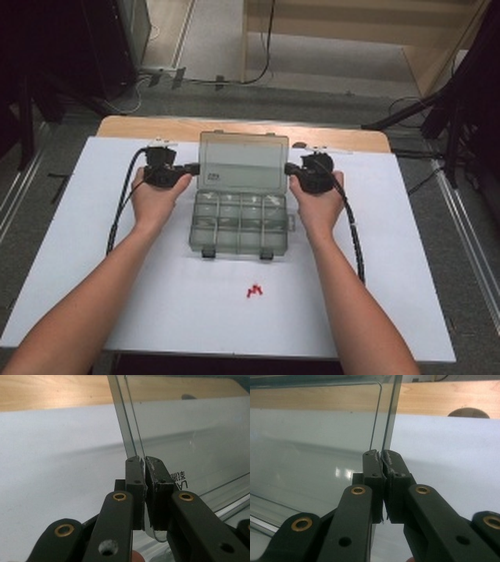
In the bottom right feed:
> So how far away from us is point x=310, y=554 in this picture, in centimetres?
4.9
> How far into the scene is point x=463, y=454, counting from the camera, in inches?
6.9
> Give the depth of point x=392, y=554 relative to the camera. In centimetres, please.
13.9
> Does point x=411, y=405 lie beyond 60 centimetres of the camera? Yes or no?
no
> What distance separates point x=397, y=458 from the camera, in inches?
4.1
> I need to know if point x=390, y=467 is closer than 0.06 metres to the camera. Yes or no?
no
